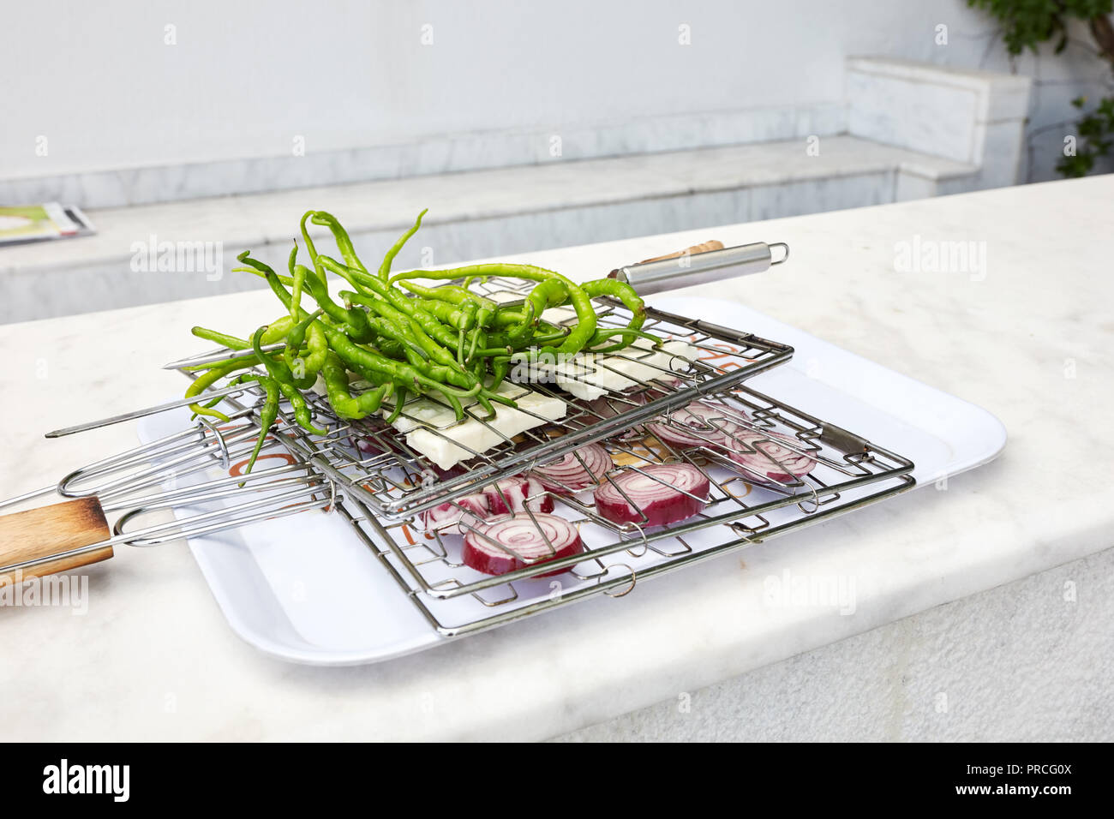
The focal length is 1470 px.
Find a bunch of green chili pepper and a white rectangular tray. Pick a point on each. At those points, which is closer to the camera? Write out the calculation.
Bunch of green chili pepper: at (400, 334), depth: about 87.1 cm
White rectangular tray: at (374, 612), depth: about 75.9 cm
Depths: 75.9 < 87.1
Answer: white rectangular tray
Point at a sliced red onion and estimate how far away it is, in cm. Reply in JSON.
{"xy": [522, 544], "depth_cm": 75.7}
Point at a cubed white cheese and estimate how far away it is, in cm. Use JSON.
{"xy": [472, 432], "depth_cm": 80.8}
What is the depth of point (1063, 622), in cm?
91.9
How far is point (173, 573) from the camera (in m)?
0.814
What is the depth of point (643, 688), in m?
0.742
